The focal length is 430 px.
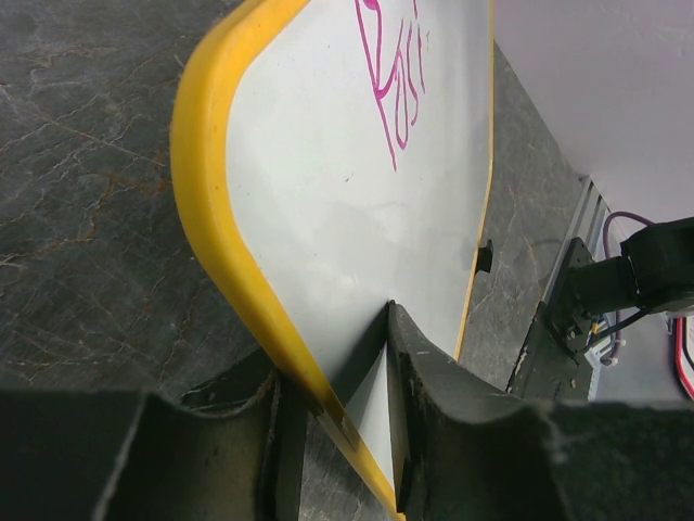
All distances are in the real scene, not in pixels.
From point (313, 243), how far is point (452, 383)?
42mm

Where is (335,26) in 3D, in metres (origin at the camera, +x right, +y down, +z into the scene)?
(-0.004, -0.055, 0.099)

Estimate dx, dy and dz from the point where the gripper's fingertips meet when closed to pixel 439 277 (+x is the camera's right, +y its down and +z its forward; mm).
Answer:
(51, -10, 93)

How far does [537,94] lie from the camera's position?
2.296ft

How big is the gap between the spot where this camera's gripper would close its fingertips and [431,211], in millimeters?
82

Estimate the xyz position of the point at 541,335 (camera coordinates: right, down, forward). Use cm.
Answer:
(20.2, 8.0, 45.5)

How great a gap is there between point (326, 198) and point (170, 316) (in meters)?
0.153

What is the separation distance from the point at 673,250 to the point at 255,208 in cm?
49.2

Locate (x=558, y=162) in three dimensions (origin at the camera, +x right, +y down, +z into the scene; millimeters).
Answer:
(327, -158, 673)

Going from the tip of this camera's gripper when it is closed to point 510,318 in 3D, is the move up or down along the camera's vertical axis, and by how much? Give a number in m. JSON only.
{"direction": "down", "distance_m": 0.038}

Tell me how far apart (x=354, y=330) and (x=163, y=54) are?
0.241 metres

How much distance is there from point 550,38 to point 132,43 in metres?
0.632

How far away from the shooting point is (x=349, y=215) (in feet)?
0.379

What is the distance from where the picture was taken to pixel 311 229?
9.6 cm

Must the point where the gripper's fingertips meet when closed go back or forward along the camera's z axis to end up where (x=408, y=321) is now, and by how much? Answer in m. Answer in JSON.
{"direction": "back", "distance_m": 0.019}

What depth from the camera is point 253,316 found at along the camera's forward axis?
7.8 centimetres

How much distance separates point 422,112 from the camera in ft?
0.575

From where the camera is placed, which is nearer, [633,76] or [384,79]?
[384,79]

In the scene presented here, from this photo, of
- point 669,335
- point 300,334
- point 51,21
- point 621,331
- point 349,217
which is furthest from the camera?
point 669,335

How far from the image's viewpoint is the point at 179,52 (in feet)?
0.904

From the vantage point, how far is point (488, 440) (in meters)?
0.037

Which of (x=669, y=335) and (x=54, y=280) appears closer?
(x=54, y=280)

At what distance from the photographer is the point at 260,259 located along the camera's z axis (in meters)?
0.077

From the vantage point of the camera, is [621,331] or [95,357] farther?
[621,331]

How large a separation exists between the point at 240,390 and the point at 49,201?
181 millimetres

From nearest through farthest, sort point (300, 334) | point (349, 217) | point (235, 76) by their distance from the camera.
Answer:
1. point (235, 76)
2. point (300, 334)
3. point (349, 217)

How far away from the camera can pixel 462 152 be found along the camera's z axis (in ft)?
0.895
